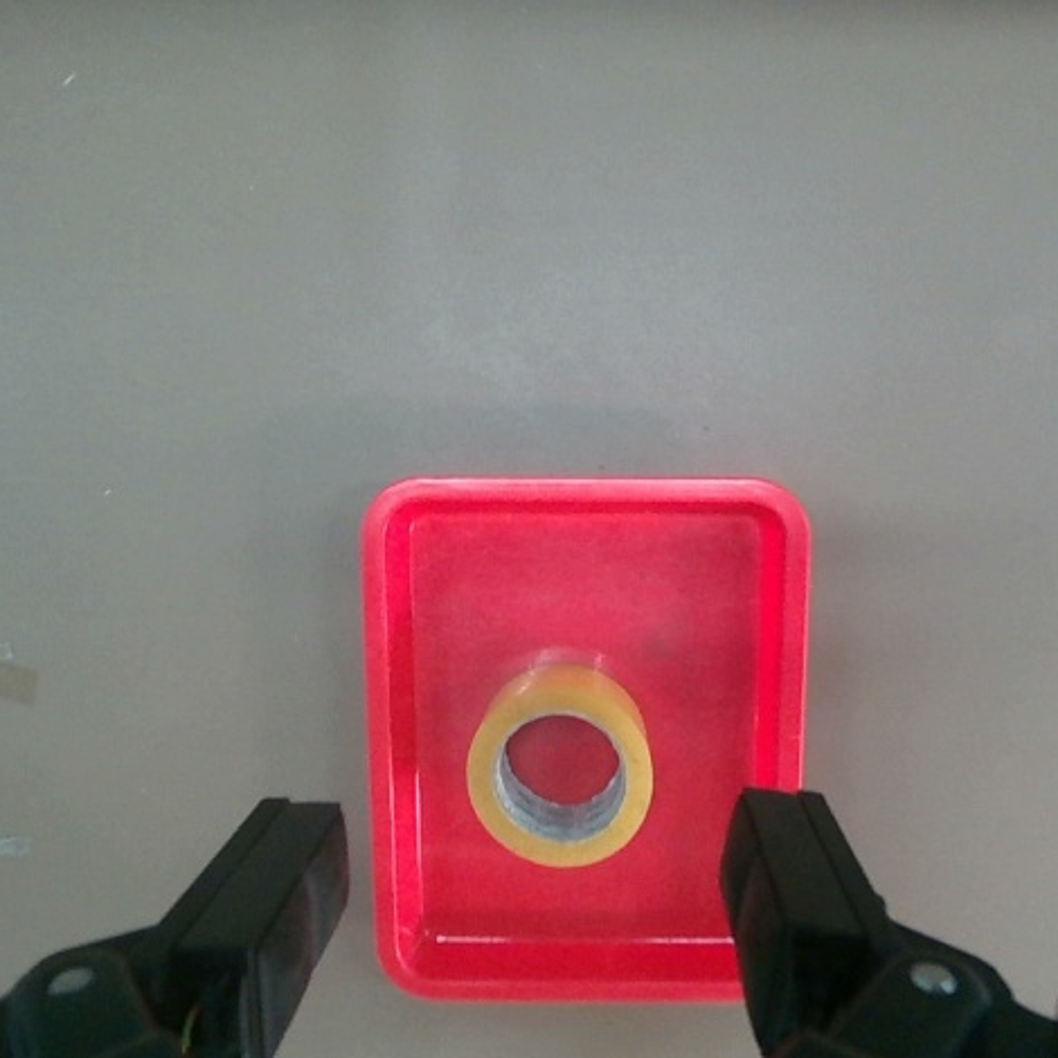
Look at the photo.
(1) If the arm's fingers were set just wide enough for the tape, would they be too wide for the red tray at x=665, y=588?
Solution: no
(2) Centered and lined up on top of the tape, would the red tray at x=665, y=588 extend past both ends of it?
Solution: yes
